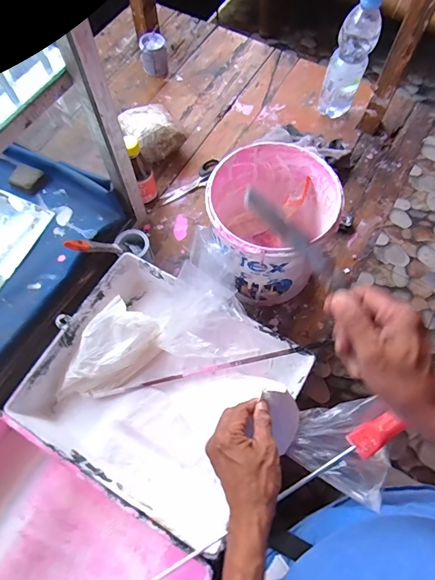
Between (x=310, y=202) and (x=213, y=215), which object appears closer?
(x=213, y=215)

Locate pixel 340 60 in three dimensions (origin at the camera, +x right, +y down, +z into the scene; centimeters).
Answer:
(23.2, -43.2, 71.5)

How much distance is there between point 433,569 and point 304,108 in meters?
0.82

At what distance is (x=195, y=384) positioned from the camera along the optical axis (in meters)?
0.57

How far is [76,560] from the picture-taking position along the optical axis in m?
0.49

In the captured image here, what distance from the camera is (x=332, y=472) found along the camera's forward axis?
45.7 cm

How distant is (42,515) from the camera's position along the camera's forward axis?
50.5 centimetres

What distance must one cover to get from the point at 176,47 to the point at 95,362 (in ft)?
2.58

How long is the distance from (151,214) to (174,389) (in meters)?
0.34

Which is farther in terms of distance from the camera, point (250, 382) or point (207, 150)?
point (207, 150)

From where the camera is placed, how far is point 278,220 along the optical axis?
343 mm

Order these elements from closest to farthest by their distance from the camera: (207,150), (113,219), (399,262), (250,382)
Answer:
(250,382) < (113,219) < (207,150) < (399,262)

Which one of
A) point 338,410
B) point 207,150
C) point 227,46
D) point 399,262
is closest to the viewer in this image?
point 338,410

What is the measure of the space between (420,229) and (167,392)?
4.630ft

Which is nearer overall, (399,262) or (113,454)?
(113,454)

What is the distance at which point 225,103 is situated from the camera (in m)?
0.84

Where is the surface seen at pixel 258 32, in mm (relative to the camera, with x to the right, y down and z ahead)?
(215, -1363, 2006)

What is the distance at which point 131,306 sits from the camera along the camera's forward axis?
0.65 meters

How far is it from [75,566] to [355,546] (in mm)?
373

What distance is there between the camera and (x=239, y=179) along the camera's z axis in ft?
1.96

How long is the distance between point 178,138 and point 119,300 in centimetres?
35.1

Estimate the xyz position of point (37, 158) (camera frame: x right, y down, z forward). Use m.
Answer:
(-0.334, -0.244, 0.704)

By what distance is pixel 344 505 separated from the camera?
0.44 m
